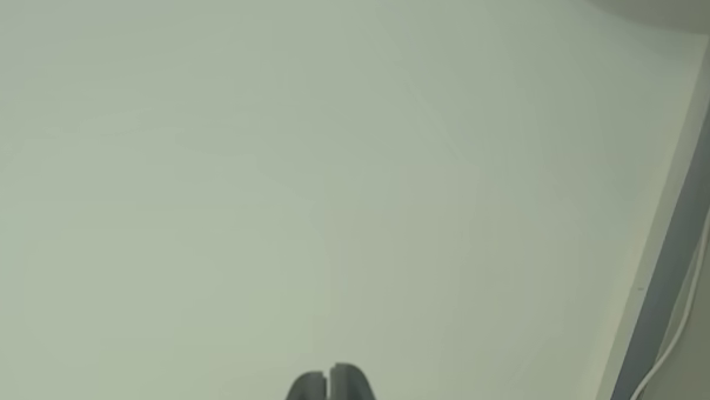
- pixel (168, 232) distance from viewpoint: 25.6 in
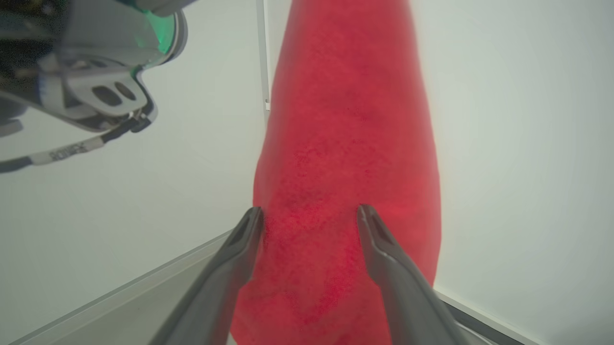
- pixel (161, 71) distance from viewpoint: 21.8 in
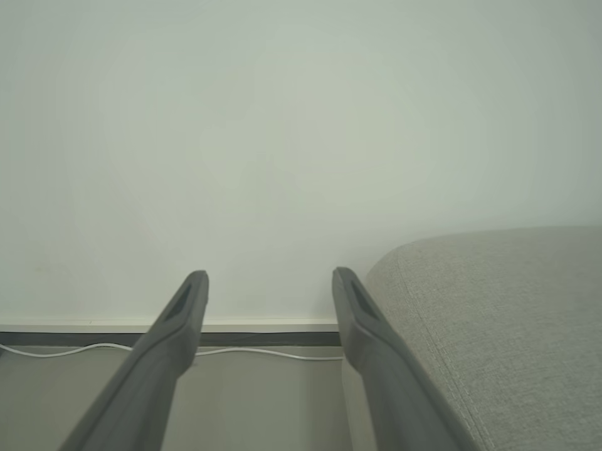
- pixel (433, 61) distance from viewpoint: 16.4 in
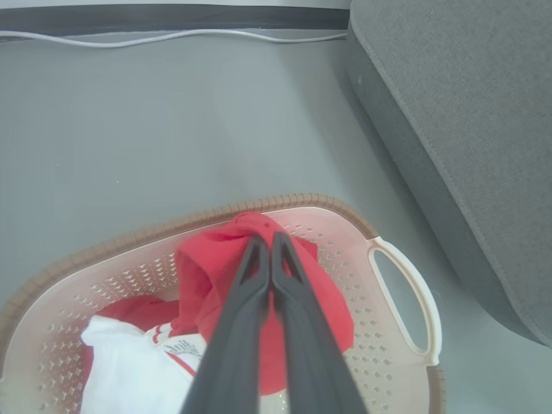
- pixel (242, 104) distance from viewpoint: 19.0 in
